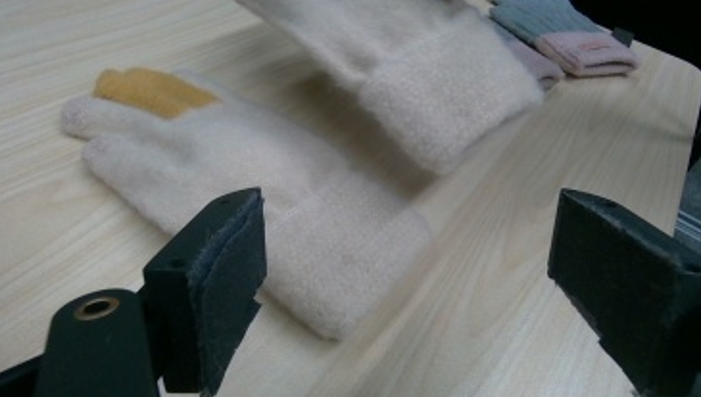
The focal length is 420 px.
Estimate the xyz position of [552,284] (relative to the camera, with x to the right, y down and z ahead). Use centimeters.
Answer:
(9.6, 4.1, 19.4)

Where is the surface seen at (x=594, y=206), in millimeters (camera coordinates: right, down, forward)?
(51, 2, 85)

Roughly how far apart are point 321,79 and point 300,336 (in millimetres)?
179

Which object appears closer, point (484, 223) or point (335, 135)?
point (484, 223)

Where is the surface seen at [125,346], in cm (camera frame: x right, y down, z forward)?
(-3.0, 2.0, 5.7)

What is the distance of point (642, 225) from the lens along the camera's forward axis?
0.08 metres

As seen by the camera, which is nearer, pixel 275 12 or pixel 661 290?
pixel 661 290

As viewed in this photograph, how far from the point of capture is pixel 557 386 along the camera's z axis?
0.16 m

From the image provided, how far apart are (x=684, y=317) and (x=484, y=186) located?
17.0 centimetres

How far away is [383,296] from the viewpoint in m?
0.17

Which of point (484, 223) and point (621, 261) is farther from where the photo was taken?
point (484, 223)

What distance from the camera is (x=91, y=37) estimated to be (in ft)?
0.93

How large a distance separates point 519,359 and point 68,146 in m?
0.23

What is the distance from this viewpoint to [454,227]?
21.1 centimetres

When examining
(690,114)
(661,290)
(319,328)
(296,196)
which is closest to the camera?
(661,290)

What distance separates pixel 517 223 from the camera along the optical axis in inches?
8.55

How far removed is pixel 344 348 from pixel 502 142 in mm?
168

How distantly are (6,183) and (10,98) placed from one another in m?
0.07

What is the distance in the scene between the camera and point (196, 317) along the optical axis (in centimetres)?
6.8

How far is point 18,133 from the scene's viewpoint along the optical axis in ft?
0.71

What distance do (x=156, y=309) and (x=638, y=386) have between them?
0.274 ft

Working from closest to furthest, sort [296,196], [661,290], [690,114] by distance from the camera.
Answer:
[661,290] → [296,196] → [690,114]

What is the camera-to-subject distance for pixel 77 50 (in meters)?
0.27
